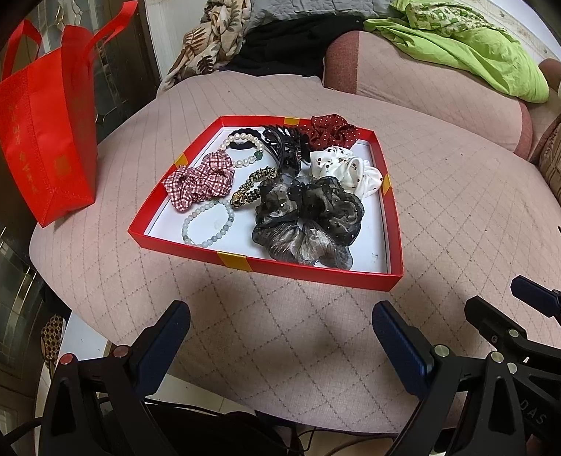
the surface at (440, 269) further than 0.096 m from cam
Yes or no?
yes

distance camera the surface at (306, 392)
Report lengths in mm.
Close to 140 mm.

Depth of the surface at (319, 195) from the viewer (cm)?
18.0 cm or so.

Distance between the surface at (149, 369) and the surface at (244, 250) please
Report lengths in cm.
About 15.2 cm apart.

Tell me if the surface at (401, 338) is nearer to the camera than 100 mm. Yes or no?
yes

